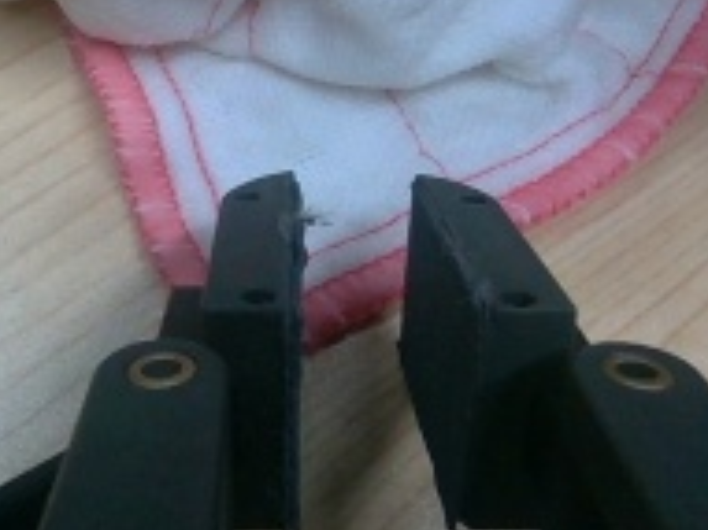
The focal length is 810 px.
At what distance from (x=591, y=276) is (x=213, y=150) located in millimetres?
58

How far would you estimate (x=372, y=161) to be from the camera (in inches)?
4.84

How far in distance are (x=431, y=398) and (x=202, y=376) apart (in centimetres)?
2.9

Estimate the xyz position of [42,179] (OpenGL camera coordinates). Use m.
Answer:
(-0.046, 0.013, -0.114)

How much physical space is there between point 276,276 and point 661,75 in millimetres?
90

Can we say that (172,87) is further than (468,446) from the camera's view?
Yes

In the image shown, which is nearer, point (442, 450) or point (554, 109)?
point (442, 450)

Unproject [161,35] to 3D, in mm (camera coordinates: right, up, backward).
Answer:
(-29, 34, -116)

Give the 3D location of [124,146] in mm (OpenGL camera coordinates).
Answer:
(-34, 17, -114)

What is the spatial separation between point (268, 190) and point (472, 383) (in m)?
0.034

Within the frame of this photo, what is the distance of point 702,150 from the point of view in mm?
134

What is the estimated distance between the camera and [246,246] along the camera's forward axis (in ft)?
0.267

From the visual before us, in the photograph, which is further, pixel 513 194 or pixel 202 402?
pixel 513 194

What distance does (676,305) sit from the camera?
0.121 meters

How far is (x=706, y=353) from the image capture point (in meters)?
0.118

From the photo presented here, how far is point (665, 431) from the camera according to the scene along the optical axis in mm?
64

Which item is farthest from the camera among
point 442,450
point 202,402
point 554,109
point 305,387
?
point 554,109

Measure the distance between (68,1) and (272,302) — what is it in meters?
0.066

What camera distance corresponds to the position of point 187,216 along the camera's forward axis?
11.3 centimetres

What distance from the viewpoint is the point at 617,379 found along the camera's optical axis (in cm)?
7.0

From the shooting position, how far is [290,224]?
8.6 centimetres

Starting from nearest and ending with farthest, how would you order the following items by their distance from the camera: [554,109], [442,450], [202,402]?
[202,402] < [442,450] < [554,109]

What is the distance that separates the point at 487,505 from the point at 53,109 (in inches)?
3.35
